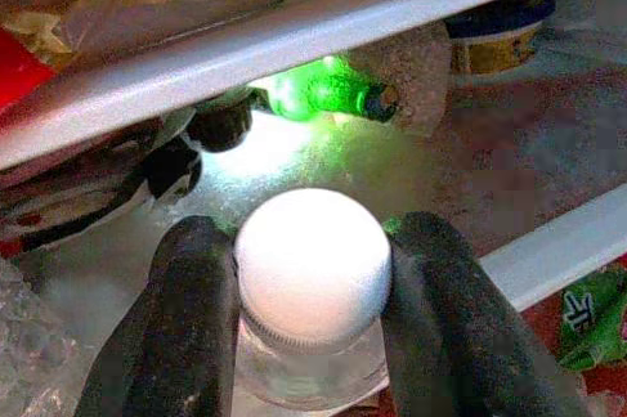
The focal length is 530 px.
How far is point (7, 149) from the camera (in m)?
0.120
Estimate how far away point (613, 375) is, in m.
0.392
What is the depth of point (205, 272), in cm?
8.0
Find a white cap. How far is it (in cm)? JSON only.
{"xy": [313, 256], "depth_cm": 9.3}
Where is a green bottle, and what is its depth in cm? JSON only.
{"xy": [325, 85], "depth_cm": 47.0}
